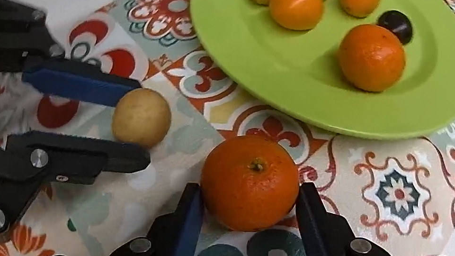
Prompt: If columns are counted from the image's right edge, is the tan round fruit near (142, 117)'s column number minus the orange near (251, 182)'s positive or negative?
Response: positive

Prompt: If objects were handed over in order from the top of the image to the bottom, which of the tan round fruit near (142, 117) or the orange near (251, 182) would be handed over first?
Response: the tan round fruit

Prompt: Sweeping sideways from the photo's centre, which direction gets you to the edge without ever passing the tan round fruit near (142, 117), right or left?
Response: right

